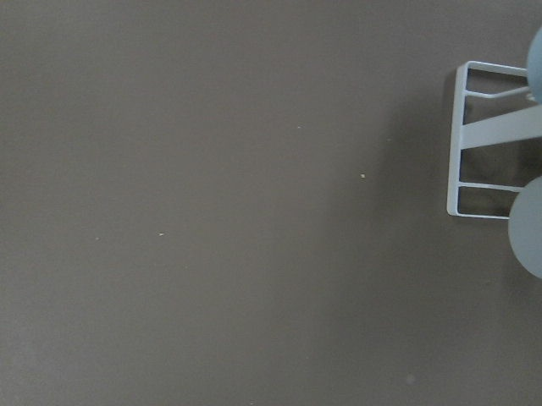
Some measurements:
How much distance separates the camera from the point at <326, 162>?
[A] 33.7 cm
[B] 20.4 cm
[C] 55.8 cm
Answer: [A] 33.7 cm
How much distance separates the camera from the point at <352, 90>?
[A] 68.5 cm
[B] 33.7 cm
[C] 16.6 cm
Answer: [B] 33.7 cm
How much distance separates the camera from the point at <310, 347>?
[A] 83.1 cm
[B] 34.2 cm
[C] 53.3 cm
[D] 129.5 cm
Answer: [B] 34.2 cm
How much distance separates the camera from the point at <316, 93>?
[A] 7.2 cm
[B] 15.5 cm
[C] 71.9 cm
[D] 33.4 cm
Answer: [D] 33.4 cm
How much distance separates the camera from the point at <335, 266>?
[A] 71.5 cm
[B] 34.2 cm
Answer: [B] 34.2 cm
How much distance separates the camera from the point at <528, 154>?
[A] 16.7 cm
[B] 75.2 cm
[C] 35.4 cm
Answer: [C] 35.4 cm
